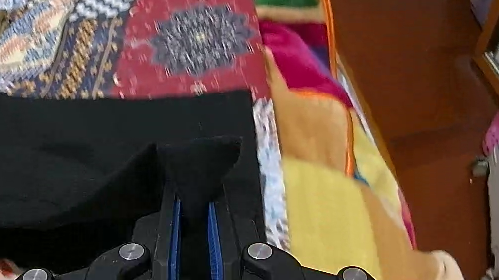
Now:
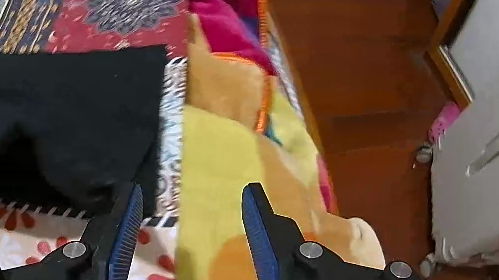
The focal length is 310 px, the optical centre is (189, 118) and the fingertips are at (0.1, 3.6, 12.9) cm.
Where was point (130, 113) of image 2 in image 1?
[227, 169]
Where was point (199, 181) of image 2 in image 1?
[308, 242]
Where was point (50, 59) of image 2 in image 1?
[119, 106]
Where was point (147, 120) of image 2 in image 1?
[247, 177]
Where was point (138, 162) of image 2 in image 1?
[246, 226]
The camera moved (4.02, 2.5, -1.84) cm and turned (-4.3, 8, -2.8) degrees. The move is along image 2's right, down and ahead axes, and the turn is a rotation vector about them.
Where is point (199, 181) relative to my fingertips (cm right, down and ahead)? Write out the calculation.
Same point in image 1: (308, 242)
Lens distortion: too large to triangulate
Depth ~ 20.4 cm
Right of the camera = (x - centre x) * depth / focal length = (199 - 189) * 20.4 / 310 = 0.7 cm
Down from the camera = (y - centre y) * depth / focal length = (181 - 118) * 20.4 / 310 = 4.1 cm
From the fingertips = (right, down, depth) - fingertips = (0.7, 4.1, 20.4) - (0.1, 3.6, 12.9) = (0.6, 0.5, 7.5) cm
Between the fingers? no
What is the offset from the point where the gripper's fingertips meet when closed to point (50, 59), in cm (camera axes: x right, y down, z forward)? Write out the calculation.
Same point in image 1: (119, 106)
Lens distortion: too large to triangulate
Depth ~ 26.7 cm
Right of the camera ~ -13.1 cm
Down from the camera ~ -5.6 cm
From the fingertips = (right, down, depth) - fingertips = (-13.1, -5.6, 26.7) - (0.1, 3.6, 12.9) = (-13.2, -9.2, 13.8) cm
Between the fingers? no
